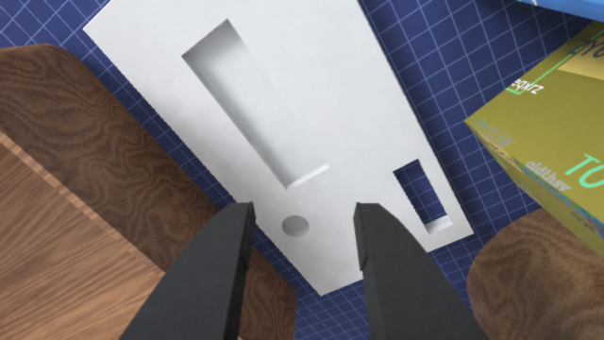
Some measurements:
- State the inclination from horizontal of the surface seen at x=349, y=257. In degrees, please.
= 0
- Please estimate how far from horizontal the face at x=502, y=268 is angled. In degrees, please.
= 80
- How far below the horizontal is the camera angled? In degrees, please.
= 62
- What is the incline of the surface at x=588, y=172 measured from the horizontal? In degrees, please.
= 90
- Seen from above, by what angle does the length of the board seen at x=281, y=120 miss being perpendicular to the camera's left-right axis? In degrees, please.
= 38
